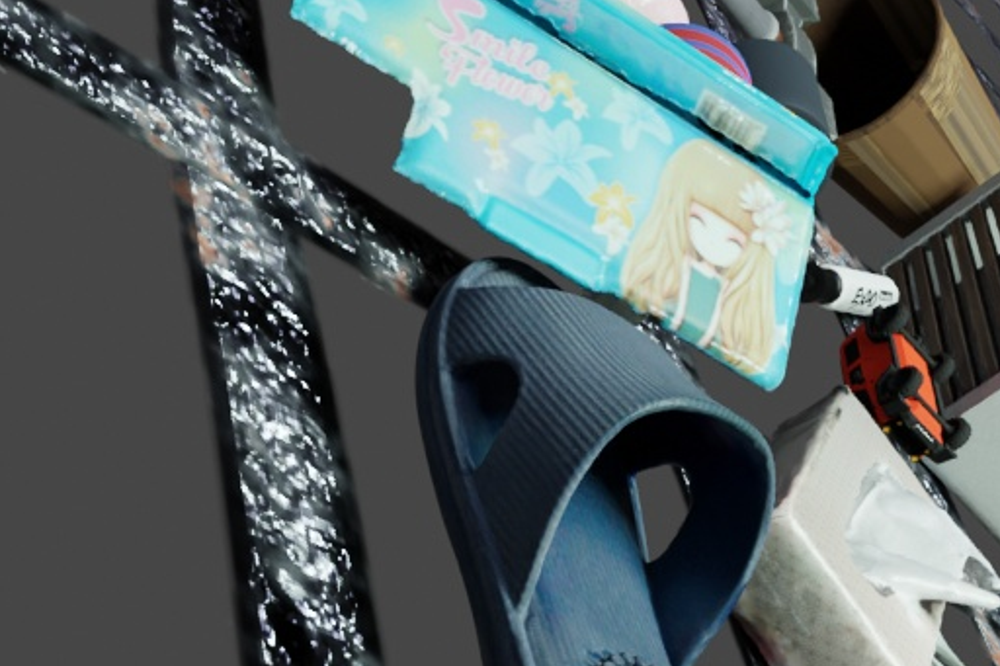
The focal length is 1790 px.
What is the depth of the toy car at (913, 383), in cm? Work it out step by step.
Edge pixels: (859, 320), (950, 459)
Physical size ~ 8.6 cm
Size in pixels = sqrt((950 - 859)**2 + (459 - 320)**2) = 166 px
Distance = focal length * physical size / size in pixels = 1790 * 8.6 / 166 = 92.7 cm
